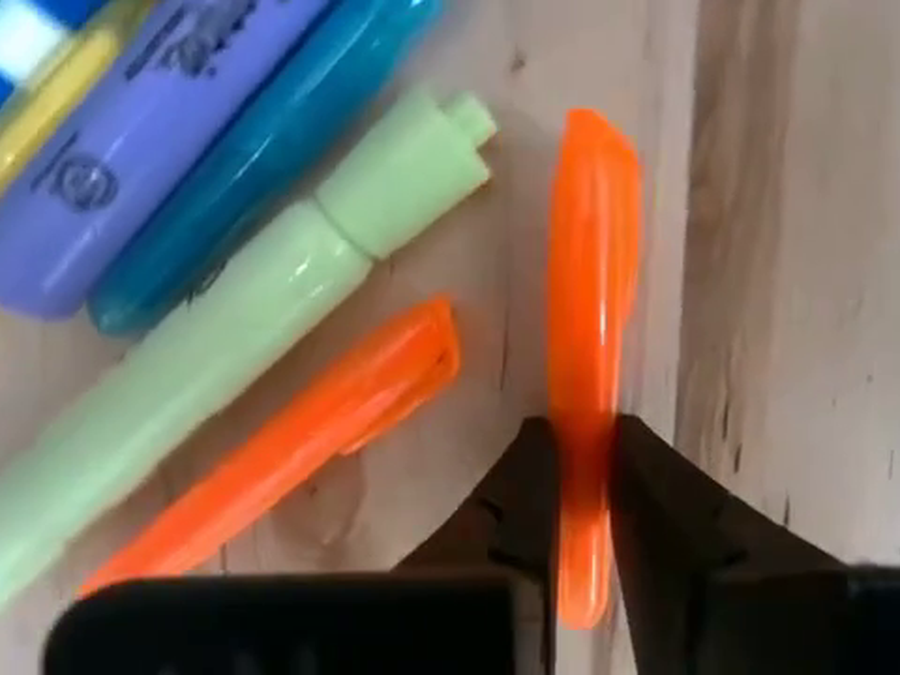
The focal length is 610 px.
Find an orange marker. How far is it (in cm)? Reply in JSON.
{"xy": [599, 199], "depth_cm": 8.6}
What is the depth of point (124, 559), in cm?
9.2
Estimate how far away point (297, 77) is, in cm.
8.5
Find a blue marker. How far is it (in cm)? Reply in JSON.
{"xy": [23, 30], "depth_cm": 8.6}
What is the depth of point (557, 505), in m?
0.075
